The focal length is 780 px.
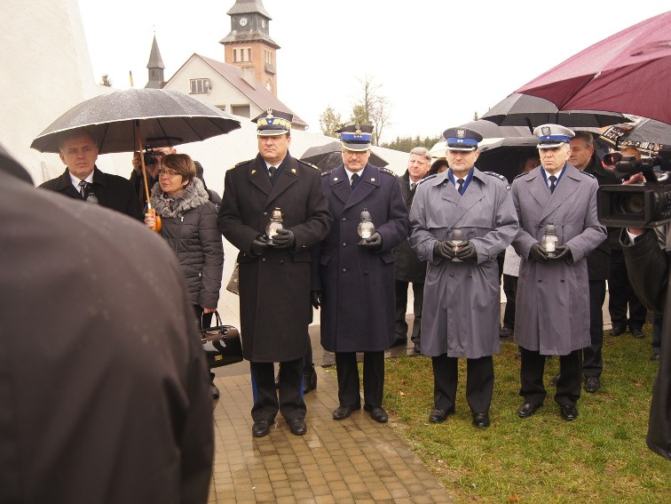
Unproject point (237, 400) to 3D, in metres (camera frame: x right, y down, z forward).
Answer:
(-0.84, 1.27, 6.73)

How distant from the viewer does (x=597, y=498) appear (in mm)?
4716

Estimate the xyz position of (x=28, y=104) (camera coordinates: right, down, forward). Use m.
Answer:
(-3.40, -1.63, 8.74)

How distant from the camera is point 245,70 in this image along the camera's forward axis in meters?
72.2

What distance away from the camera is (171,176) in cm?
604

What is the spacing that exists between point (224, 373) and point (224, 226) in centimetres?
219

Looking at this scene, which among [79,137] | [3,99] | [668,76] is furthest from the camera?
[3,99]

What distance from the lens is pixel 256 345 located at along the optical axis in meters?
5.86

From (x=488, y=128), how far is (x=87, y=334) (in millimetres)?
10351

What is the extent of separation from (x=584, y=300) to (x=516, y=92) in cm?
318

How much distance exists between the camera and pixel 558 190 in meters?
6.18

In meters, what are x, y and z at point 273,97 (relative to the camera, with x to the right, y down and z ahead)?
(-5.99, -15.02, 76.19)

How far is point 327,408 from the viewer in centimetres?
649

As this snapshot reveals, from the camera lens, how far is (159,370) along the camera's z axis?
1.09 m

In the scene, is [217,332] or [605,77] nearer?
[605,77]

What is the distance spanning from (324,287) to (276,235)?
2.85 feet

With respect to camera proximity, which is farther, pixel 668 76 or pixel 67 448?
pixel 668 76

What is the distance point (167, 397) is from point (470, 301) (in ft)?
16.6

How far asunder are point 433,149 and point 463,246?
3.78 meters

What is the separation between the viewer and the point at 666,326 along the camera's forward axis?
2.98 meters

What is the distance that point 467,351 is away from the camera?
5.96 meters

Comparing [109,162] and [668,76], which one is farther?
[109,162]

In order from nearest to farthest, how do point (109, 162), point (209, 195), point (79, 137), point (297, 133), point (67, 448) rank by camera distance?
point (67, 448)
point (79, 137)
point (209, 195)
point (109, 162)
point (297, 133)
